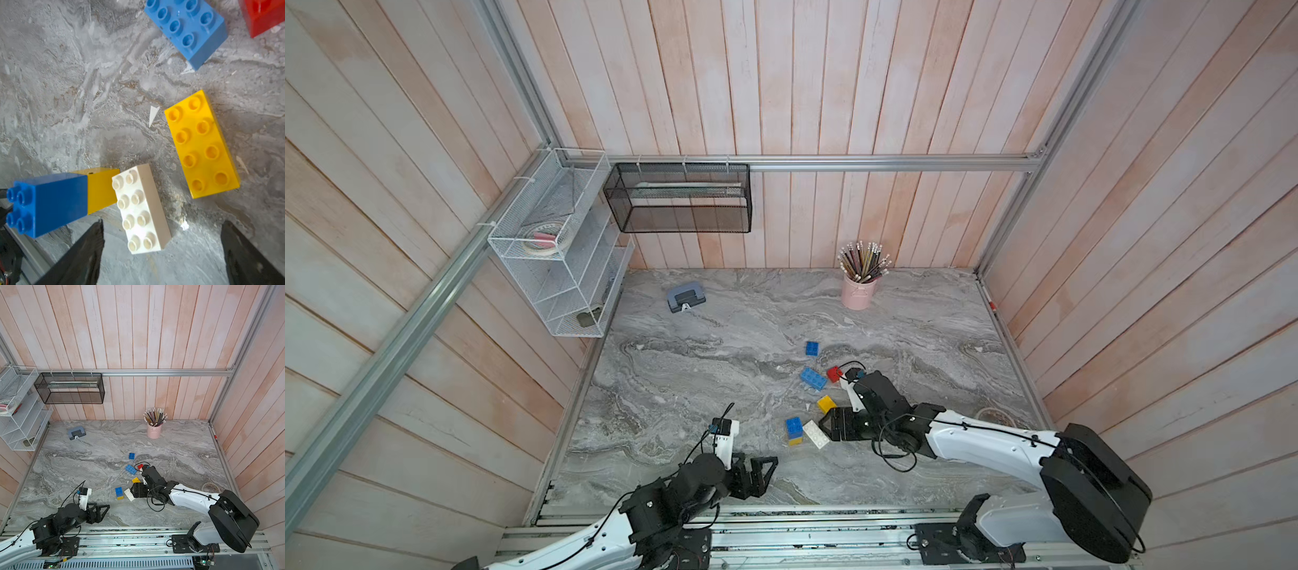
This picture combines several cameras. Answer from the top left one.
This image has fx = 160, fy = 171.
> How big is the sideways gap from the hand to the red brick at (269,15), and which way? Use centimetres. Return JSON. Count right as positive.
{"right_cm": 6.3}
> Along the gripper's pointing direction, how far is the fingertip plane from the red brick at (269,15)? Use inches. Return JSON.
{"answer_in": 2.1}
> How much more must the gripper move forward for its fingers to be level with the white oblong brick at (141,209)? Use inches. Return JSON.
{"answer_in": 1.2}
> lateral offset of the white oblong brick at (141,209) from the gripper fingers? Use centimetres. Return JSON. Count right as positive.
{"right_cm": -1.9}
